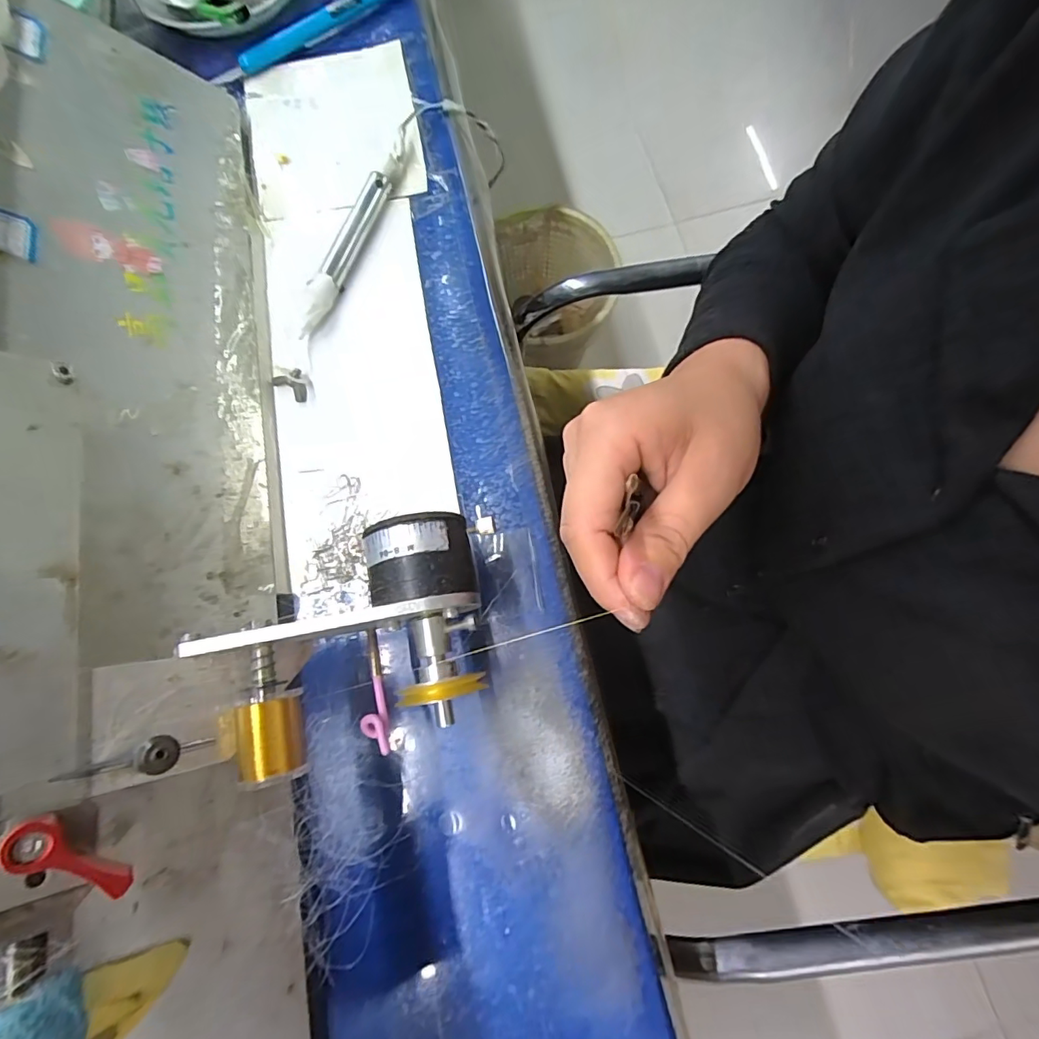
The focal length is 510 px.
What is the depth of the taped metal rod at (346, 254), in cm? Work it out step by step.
Edges: (403, 144), (299, 339)
True size ≈ 13.6 cm
Size in the image = sqrt((403 - 299)^2 + (339 - 144)^2) = 221 px
Depth = focal length * true size / size in the image = 510 * 13.6 / 221 = 31.4 cm
